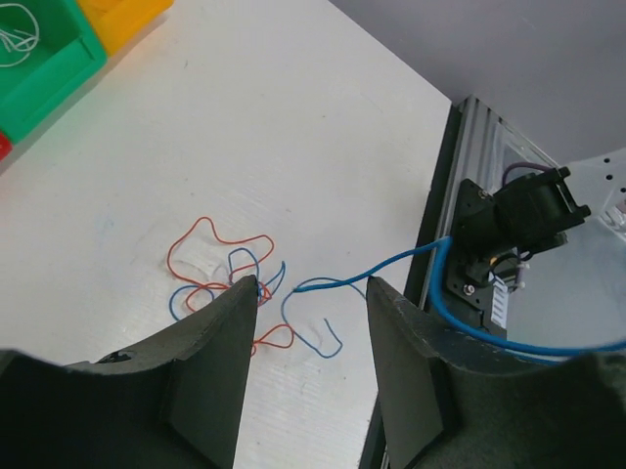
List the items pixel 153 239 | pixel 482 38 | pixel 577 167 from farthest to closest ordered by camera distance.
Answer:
pixel 482 38, pixel 577 167, pixel 153 239

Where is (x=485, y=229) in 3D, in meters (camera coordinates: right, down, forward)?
(0.217, -0.015, 0.486)

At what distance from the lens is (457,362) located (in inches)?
2.65

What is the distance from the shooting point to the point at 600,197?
39.1 cm

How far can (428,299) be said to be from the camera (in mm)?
472

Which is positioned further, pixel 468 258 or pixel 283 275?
pixel 468 258

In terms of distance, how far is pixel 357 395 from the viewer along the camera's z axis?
382 mm

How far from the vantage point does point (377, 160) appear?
0.516 metres

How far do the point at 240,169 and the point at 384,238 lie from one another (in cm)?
19.2

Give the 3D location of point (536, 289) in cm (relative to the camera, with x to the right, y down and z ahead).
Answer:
(33.7, 7.5, 58.0)

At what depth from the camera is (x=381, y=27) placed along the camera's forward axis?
2.118 ft

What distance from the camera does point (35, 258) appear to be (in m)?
0.293

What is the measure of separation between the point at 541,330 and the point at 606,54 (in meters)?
0.430

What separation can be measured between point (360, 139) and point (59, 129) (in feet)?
1.118

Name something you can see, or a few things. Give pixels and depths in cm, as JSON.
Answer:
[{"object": "black rail", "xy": [436, 199], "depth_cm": 54.7}]

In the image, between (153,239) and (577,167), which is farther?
(577,167)

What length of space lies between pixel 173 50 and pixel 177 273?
0.256 metres

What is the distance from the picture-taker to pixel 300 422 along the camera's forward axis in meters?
0.346
